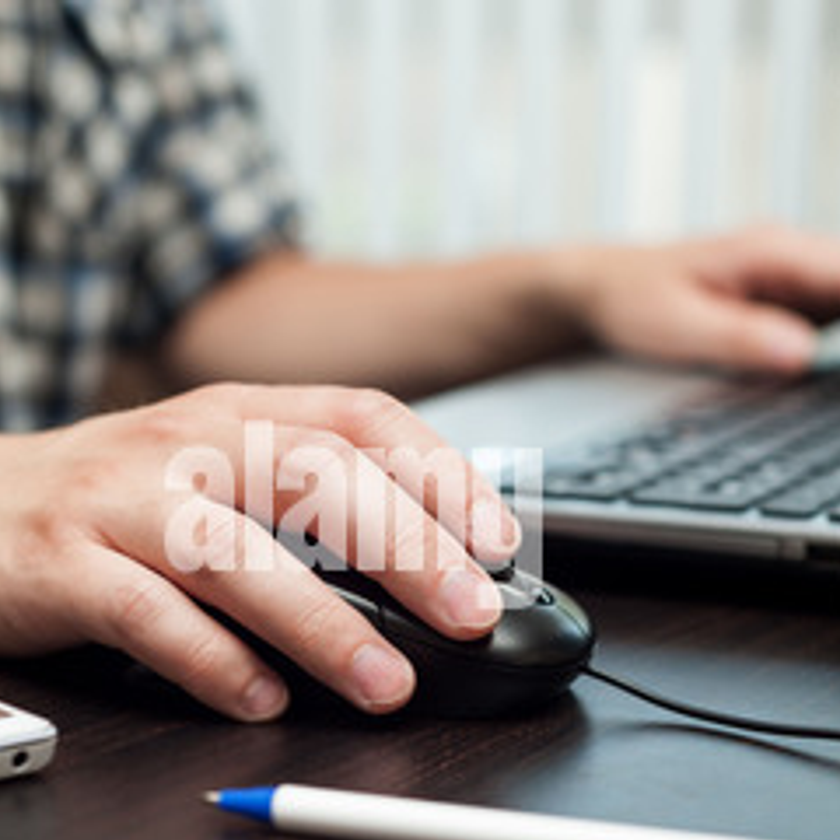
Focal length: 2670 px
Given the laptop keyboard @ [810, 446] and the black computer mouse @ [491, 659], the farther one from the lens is the laptop keyboard.
